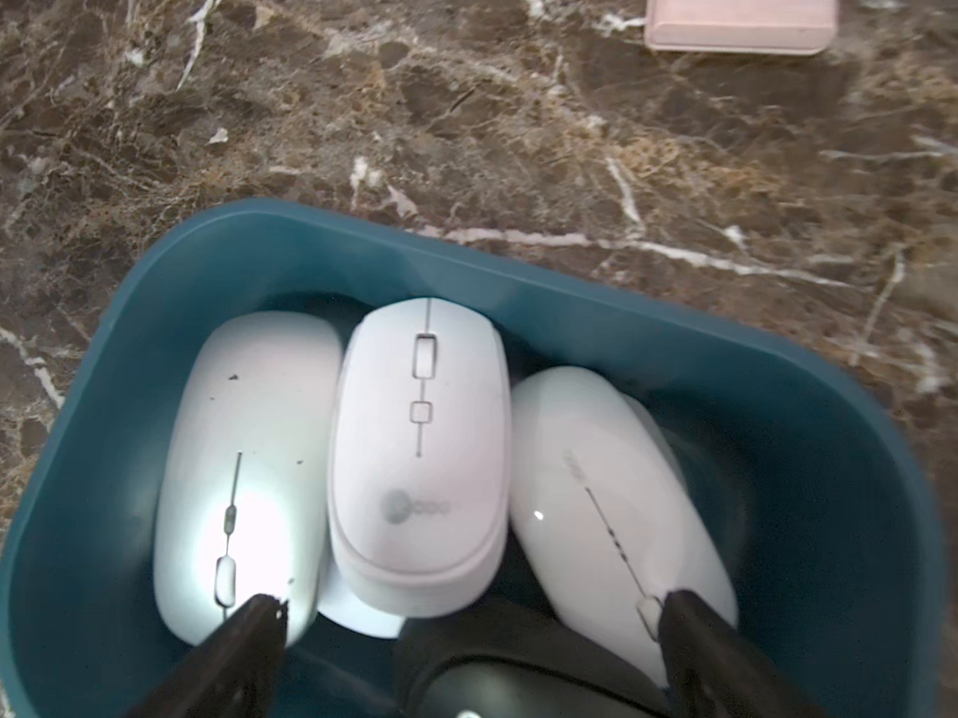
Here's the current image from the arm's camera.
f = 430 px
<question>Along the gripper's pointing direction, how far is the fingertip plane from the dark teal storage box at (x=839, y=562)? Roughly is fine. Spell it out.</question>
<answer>Three centimetres</answer>
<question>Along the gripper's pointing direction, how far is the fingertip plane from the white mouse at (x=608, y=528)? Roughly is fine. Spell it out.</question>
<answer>Four centimetres</answer>
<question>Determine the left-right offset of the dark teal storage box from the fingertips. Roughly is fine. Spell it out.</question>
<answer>Eleven centimetres to the right</answer>
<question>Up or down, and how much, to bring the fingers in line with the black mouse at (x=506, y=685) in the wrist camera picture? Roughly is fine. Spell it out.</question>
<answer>Four centimetres down</answer>
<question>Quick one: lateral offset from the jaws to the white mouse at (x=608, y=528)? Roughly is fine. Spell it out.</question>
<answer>Five centimetres to the right</answer>
